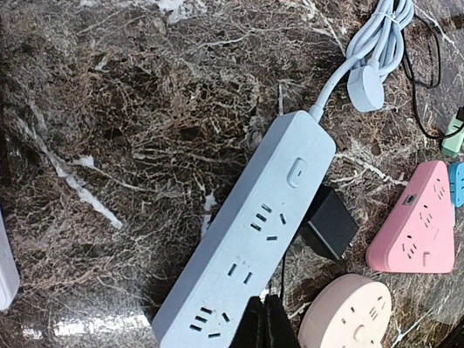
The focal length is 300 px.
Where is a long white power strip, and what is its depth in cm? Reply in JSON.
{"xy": [236, 256], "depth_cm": 16.2}
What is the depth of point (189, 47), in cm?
17.9
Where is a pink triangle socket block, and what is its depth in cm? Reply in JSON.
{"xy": [413, 242], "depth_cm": 25.9}
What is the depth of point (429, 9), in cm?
38.0
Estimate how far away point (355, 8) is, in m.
0.271
